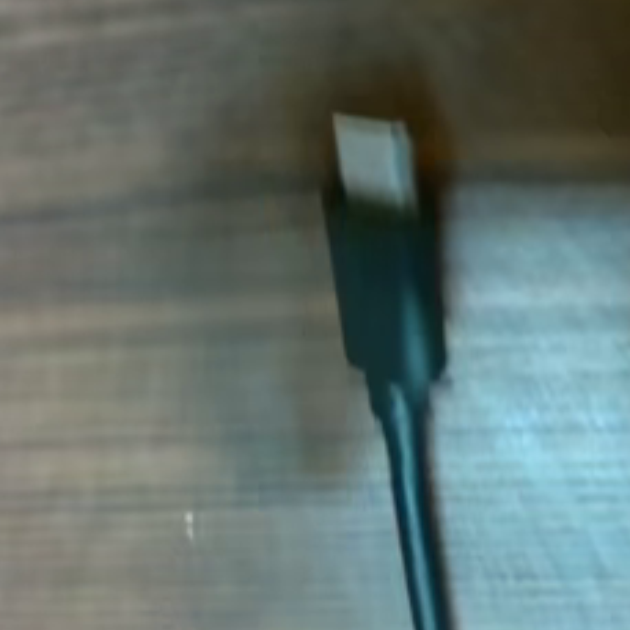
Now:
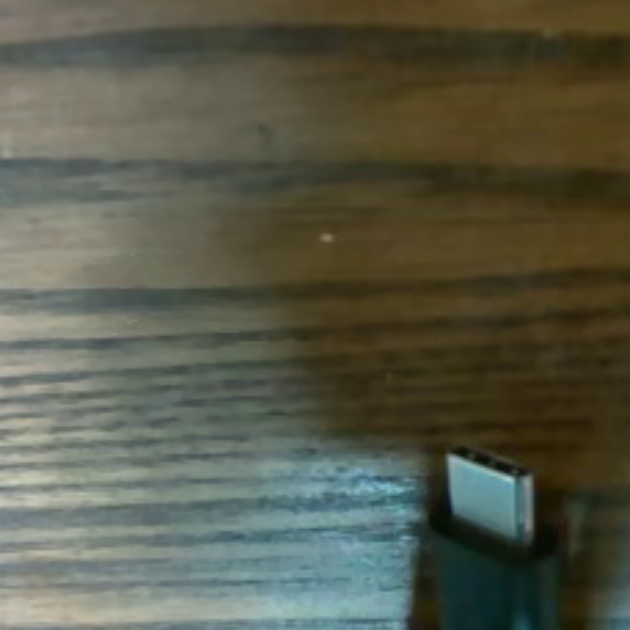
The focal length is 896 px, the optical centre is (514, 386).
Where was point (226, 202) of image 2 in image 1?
out of view
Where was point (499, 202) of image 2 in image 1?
out of view
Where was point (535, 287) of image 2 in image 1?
out of view
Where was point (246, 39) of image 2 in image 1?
out of view
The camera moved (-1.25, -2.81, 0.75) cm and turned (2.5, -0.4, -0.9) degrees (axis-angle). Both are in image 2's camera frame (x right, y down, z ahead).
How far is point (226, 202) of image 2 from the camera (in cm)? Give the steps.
Match in image 1: out of view, so can't triangulate
Estimated depth ≈ 7.1 cm
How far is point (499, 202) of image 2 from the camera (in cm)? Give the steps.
Match in image 1: out of view, so can't triangulate
Estimated depth ≈ 7.0 cm
